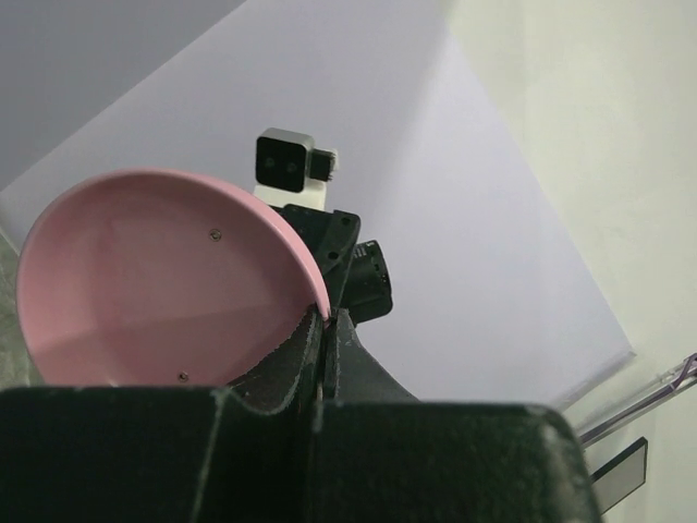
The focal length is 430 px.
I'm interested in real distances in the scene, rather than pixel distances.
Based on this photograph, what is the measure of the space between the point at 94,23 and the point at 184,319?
631mm

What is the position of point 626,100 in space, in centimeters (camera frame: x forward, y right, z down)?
(81.6, 54.1, -31.6)

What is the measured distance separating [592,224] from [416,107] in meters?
0.42

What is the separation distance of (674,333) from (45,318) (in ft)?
3.55

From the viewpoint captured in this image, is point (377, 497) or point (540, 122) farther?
point (540, 122)

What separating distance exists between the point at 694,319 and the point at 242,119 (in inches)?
39.16

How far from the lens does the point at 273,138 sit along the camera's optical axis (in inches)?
12.76

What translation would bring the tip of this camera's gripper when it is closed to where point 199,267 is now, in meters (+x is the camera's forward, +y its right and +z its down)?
(0.003, -0.047, -0.017)

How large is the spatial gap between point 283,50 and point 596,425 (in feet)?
3.11

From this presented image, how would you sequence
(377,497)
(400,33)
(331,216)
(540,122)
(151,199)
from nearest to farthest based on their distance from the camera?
1. (377,497)
2. (151,199)
3. (331,216)
4. (400,33)
5. (540,122)

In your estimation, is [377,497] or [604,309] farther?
[604,309]

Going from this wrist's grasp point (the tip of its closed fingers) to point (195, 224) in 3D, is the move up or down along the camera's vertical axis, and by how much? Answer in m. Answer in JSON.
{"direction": "up", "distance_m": 0.031}

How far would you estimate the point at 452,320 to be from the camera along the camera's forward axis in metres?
0.84

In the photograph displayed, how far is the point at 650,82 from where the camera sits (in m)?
0.81

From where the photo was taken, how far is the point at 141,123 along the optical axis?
0.78 meters

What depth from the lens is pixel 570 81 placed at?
809 millimetres

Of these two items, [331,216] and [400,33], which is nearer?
[331,216]

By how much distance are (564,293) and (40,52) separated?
0.94 metres

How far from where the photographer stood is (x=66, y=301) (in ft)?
0.50

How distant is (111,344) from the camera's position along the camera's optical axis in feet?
0.53

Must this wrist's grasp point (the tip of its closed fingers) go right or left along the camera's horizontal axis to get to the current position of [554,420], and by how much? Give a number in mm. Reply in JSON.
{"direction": "right", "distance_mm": 22}

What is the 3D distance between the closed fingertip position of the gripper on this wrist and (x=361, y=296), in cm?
24.3

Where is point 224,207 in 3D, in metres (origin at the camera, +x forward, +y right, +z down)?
(0.142, -0.041, -0.019)

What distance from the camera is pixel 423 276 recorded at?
2.701 feet

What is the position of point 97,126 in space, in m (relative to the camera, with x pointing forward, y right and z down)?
(0.784, -0.464, -0.255)

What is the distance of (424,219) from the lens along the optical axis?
0.81 meters

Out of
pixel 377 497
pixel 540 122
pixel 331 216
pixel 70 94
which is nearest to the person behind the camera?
pixel 377 497
